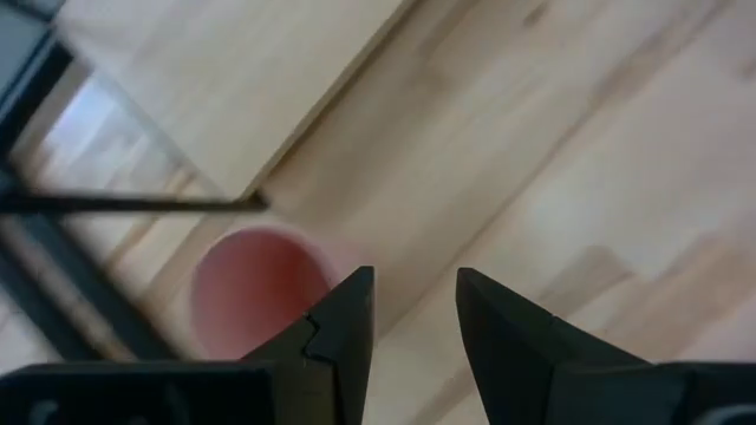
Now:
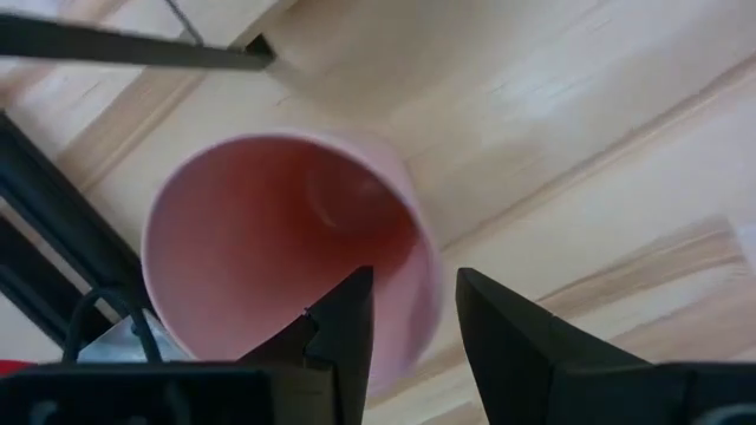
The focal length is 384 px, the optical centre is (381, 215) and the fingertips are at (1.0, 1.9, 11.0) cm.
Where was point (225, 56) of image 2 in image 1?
[233, 203]
